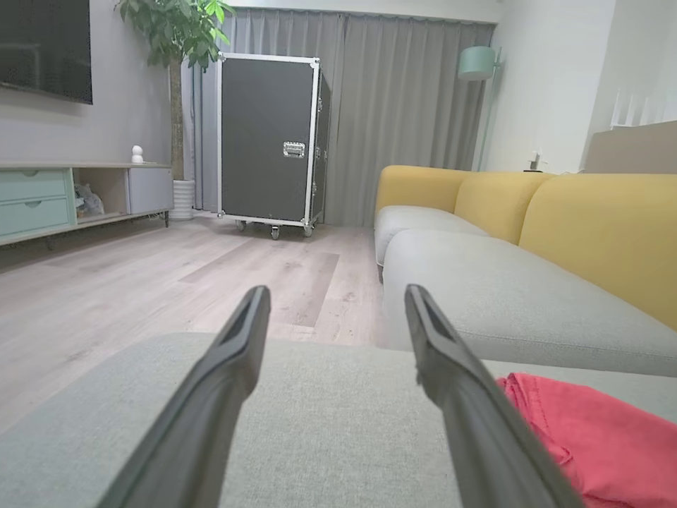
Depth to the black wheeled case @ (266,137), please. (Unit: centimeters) approximately 252.3 cm
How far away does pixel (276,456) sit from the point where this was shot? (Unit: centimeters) approximately 25.6 cm
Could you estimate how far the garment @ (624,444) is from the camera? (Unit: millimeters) approximately 230 mm
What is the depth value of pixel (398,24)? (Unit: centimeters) approximately 333.7 cm
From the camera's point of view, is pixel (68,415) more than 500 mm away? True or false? false
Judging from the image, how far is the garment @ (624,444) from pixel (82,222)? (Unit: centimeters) approximately 244.1 cm
